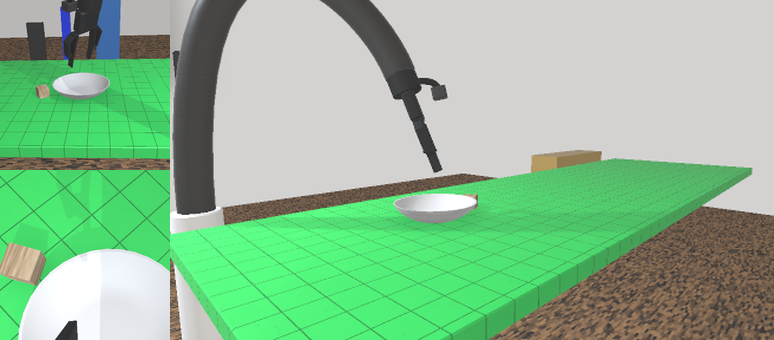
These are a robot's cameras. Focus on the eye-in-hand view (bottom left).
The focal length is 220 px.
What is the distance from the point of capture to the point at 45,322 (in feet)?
0.718

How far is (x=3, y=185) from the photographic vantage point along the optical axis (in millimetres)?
288

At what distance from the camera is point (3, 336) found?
0.233m

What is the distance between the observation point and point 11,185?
11.31 inches

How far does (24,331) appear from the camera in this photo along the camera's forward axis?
0.202 metres
